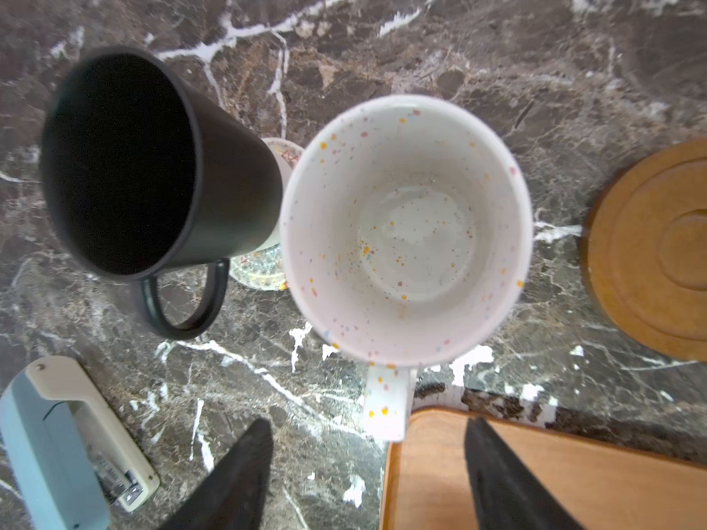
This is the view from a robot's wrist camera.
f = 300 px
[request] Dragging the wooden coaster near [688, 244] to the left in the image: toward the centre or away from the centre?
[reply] toward the centre
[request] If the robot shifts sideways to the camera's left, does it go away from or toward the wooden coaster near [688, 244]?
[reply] away from
